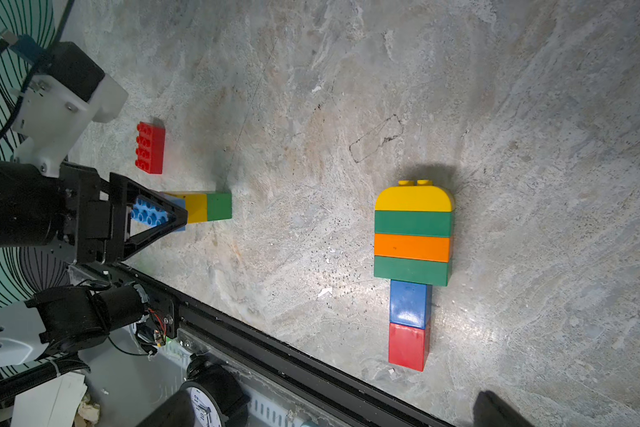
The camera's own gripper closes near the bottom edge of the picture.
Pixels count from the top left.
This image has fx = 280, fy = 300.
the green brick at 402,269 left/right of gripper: right
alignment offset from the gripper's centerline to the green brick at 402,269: right 6.2 cm / down 3.8 cm
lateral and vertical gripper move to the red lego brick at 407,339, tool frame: right 6.9 cm / down 9.5 cm
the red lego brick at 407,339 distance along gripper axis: 13.3 cm
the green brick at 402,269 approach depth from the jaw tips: 15.2 cm
